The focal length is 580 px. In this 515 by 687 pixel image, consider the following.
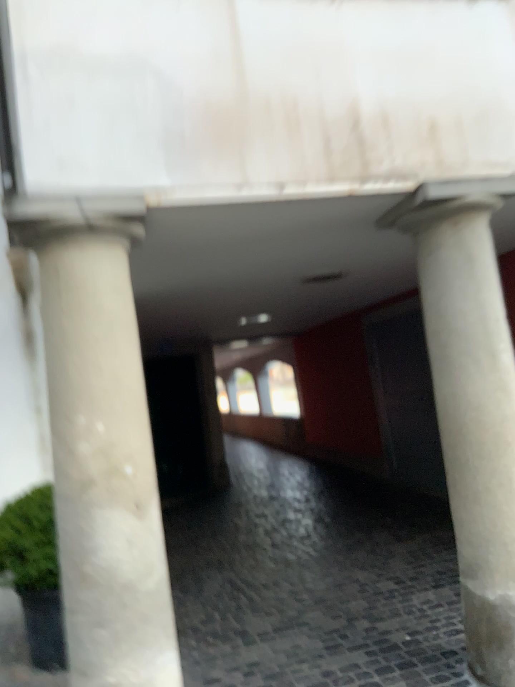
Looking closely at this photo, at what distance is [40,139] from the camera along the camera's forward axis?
2.14 m

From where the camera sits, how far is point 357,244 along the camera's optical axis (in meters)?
3.66

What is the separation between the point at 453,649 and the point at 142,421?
192 centimetres

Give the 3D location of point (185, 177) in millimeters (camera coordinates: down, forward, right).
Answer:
(-620, 2254, -278)

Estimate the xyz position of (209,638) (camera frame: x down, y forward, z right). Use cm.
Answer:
(167, 318, -26)

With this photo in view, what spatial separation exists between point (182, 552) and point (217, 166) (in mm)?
3449

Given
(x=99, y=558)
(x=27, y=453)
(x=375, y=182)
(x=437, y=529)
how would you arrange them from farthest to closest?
(x=437, y=529) → (x=27, y=453) → (x=375, y=182) → (x=99, y=558)

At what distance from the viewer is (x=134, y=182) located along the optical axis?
2178 mm

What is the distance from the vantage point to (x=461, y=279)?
8.44 ft

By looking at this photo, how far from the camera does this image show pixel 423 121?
8.34 ft

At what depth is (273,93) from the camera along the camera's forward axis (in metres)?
2.39

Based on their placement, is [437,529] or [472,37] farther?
[437,529]

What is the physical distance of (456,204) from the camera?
8.38ft

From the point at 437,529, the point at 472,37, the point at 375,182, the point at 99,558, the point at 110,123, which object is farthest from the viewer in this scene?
the point at 437,529

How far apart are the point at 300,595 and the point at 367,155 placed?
2659 millimetres

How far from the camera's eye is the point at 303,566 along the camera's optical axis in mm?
4109

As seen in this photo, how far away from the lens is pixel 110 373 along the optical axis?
2135mm

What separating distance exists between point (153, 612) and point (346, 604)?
5.66ft

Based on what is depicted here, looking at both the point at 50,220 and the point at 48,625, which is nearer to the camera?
the point at 50,220

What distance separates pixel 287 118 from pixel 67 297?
1.15m

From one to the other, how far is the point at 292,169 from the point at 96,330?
1.03 m

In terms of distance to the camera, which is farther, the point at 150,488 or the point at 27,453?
the point at 27,453

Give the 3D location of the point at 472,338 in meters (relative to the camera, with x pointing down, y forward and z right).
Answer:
(0.01, 2.53, 0.95)
